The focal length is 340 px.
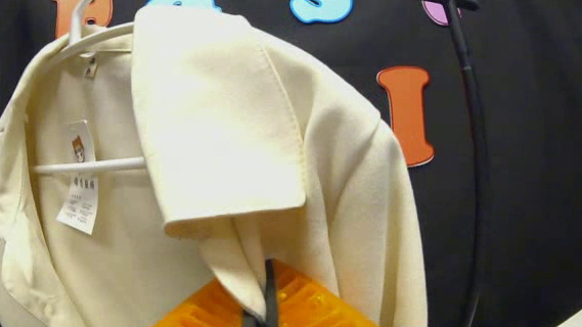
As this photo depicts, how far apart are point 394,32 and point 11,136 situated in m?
0.982

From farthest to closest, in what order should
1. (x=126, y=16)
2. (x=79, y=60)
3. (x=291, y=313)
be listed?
1. (x=126, y=16)
2. (x=79, y=60)
3. (x=291, y=313)

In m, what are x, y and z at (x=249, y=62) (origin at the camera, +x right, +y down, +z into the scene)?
(-0.020, -0.055, 0.149)

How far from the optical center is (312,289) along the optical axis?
4.80 inches

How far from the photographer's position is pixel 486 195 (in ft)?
1.237

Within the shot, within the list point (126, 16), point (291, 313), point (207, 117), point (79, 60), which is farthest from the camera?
point (126, 16)

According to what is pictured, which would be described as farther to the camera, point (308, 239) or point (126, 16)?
point (126, 16)

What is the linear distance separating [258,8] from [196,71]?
2.782 ft

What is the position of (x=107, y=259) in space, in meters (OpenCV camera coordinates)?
(-0.142, 0.095, 0.225)

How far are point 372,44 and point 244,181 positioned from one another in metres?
0.885

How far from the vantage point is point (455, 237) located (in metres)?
0.953

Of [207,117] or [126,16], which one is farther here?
[126,16]

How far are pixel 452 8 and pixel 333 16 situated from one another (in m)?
0.572

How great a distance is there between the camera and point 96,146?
0.738ft

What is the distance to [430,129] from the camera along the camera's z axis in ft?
2.979

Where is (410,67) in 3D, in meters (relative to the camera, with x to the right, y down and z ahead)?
(0.365, -0.305, 0.891)

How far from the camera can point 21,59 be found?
0.778 m

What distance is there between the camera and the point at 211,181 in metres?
0.129

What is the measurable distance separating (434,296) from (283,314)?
110.5 cm

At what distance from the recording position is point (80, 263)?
0.738ft

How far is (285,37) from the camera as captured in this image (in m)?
0.859

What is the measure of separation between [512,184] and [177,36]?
48.18 inches

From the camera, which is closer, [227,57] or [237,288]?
[237,288]
